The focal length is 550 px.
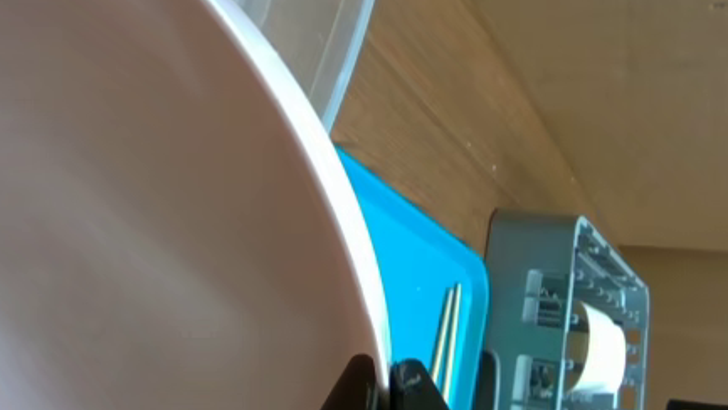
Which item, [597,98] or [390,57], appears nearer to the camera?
[390,57]

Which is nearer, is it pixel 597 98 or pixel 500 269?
pixel 500 269

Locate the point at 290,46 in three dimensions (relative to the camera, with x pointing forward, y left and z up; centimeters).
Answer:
(30.4, 4.1, 8.9)

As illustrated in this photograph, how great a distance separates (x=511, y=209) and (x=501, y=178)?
4.2 centimetres

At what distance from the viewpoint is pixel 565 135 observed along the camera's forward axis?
82.3 centimetres

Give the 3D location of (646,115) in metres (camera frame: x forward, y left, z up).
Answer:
(0.719, -0.384, 0.122)

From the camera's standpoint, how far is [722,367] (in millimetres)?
1049

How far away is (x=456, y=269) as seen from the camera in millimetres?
585

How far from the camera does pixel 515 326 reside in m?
0.607

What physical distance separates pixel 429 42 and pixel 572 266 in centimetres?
28.8

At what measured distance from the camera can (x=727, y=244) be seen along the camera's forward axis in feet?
3.434

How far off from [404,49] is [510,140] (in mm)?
256

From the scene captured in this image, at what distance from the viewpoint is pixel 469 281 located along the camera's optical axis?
606 mm

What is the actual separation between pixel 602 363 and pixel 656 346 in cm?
57.7

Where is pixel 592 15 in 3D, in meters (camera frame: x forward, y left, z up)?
(0.579, -0.250, 0.207)

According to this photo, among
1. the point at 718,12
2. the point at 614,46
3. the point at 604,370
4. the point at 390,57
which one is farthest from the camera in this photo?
the point at 604,370

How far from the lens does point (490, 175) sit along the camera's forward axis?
653 mm

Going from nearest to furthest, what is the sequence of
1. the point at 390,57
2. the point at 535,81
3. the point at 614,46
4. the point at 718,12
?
the point at 390,57 < the point at 718,12 < the point at 614,46 < the point at 535,81

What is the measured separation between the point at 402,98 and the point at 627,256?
0.928 m

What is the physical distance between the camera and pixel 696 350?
42.62 inches

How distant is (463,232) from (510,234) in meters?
0.076

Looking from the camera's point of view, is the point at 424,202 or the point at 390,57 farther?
the point at 424,202

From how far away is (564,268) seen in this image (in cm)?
59.7
